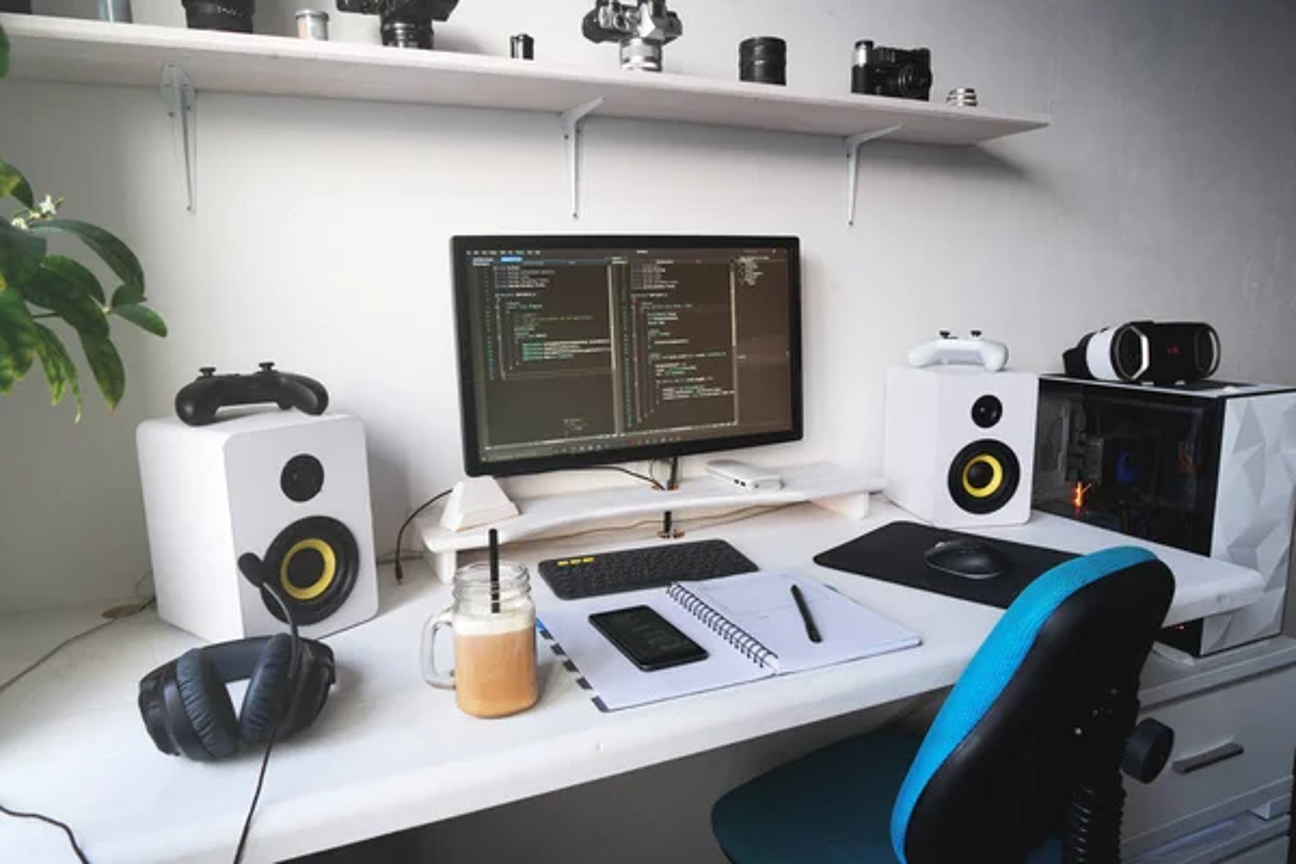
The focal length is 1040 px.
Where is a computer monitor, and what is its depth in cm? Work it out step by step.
Location: (625, 348)
Endpoints: (461, 361), (798, 335)
Span in the image = √((798 − 461)² + (361 − 335)²) = 338 px
Physical span ≈ 49.4 cm
Depth = focal length × physical span ÷ span in the image = 1040 × 49.4 ÷ 338 = 152.0 cm
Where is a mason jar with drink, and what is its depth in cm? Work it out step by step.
Location: (487, 640)
Endpoints: (484, 716), (493, 532)
Span in the image = √((493 − 484)² + (716 − 532)²) = 184 px
Physical span ≈ 18.0 cm
Depth = focal length × physical span ÷ span in the image = 1040 × 18.0 ÷ 184 = 101.7 cm
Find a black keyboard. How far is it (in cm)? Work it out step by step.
Location: (642, 569)
Endpoints: (545, 579), (748, 558)
Span in the image = √((748 − 545)² + (579 − 558)²) = 204 px
Physical span ≈ 27.1 cm
Depth = focal length × physical span ÷ span in the image = 1040 × 27.1 ÷ 204 = 138.2 cm
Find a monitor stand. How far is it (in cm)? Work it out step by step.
Location: (649, 502)
Endpoints: (424, 536), (882, 480)
Span in the image = √((882 − 424)² + (536 − 480)²) = 461 px
Physical span ≈ 67.3 cm
Depth = focal length × physical span ÷ span in the image = 1040 × 67.3 ÷ 461 = 151.8 cm
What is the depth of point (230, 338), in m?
1.392
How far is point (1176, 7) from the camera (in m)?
2.105
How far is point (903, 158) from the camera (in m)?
1.826
